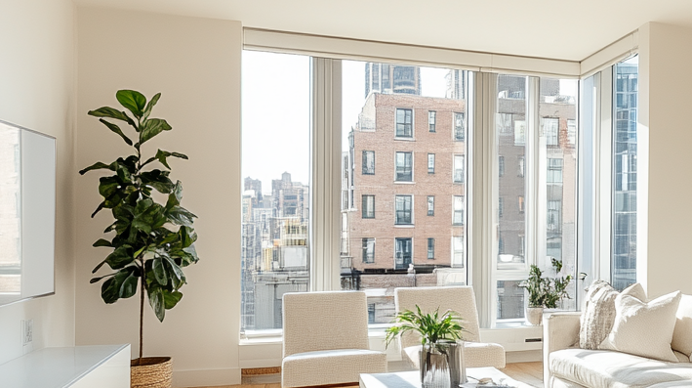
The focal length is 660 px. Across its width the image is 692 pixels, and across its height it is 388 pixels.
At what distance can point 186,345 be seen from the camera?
5281mm

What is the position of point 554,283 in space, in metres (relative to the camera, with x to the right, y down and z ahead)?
(1.92, 0.82, 5.79)

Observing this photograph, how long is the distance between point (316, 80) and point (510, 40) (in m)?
1.68

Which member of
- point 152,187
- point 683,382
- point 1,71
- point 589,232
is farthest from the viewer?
point 589,232

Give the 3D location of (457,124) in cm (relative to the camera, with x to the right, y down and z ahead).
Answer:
(104, -63, 605)

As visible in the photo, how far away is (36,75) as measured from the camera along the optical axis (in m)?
4.59

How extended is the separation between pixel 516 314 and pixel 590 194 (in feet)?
4.36

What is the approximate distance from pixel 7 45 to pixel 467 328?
10.7 feet

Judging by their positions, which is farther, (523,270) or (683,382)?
(523,270)

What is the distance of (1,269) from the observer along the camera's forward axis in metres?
3.67

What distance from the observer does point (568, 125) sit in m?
6.07

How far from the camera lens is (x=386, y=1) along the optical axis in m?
4.77

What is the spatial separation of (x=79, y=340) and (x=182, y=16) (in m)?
2.49

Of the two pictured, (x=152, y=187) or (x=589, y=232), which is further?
(x=589, y=232)

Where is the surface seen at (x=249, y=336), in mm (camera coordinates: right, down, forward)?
(-753, 1184, 5621)

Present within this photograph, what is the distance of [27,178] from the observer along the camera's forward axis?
4.07 metres

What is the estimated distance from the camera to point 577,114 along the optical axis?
606 cm

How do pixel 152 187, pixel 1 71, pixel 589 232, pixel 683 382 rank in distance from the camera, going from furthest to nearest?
pixel 589 232, pixel 152 187, pixel 1 71, pixel 683 382

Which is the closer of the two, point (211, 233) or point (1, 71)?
point (1, 71)

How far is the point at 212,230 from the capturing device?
534 cm

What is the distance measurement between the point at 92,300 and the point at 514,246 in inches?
137

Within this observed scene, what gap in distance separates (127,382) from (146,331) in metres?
1.17

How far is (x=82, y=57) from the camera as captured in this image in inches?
210
